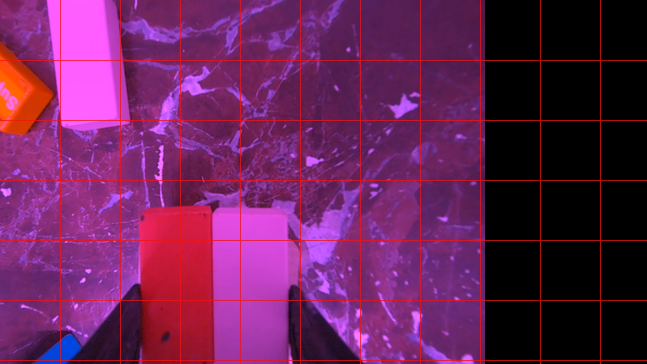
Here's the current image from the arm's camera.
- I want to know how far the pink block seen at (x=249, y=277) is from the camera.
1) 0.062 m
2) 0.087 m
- 2
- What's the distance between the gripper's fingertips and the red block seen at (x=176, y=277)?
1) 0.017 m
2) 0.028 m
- 1
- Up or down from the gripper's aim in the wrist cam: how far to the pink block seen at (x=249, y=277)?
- Up 0.012 m.
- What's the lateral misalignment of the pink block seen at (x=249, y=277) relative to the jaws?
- Right 0.015 m.
